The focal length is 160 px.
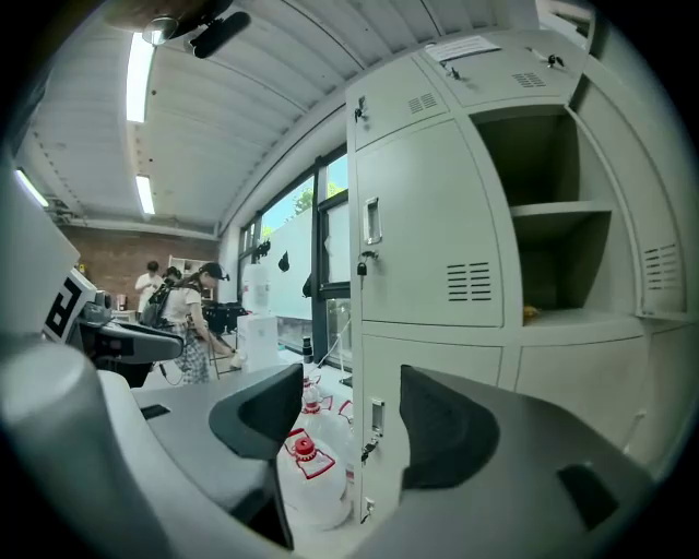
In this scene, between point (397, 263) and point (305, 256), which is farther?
point (305, 256)

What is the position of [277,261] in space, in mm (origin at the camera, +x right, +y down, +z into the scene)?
(-945, -301, 2100)

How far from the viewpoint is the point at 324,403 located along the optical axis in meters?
0.708

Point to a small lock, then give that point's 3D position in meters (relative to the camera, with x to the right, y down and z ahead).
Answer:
(360, 265), at (0.024, -0.035, 0.318)

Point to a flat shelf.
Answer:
(557,209)

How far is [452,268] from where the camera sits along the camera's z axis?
24.5cm

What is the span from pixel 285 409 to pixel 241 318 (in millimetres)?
1559

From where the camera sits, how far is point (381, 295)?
327 millimetres

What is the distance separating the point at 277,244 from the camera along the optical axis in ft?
7.008

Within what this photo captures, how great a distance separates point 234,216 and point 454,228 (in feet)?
12.273

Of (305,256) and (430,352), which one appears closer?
(430,352)

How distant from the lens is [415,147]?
283 mm

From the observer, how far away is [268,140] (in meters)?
1.520

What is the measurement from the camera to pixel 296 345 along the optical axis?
1792 millimetres

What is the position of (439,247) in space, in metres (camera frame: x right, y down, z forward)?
(0.157, -0.063, 0.260)

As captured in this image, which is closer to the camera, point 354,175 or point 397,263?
point 397,263

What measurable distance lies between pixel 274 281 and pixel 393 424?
2182 mm

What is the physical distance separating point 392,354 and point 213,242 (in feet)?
15.887

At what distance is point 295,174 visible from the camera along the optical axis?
6.058ft
